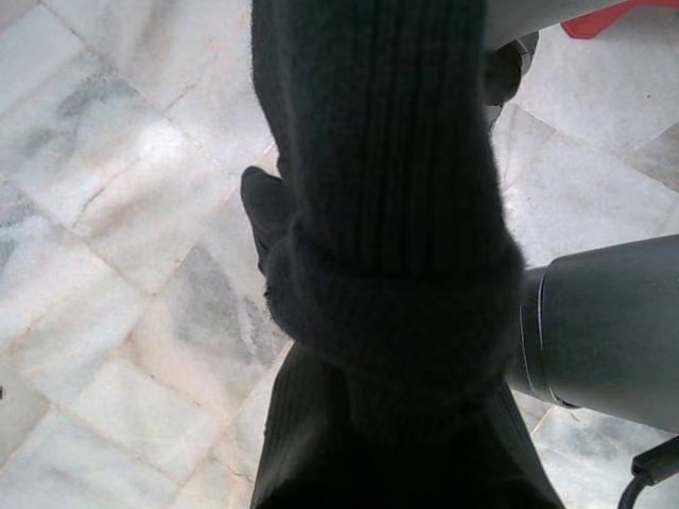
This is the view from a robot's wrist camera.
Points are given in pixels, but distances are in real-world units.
### Now find how far the point at x=630, y=67 is from the point at x=47, y=427.
118.9cm

### From this vantage point, how far off is the point at x=47, y=427?
73.3cm

### 170cm: is the point at x=630, y=67 farther than that from the camera?
no

### Now find how far the point at x=32, y=483 is from the point at x=511, y=128.
103.3cm

### Give the depth of the point at x=582, y=427 relative to the camera.
72.7cm

### please estimate depth for the point at x=32, y=483
73.5cm

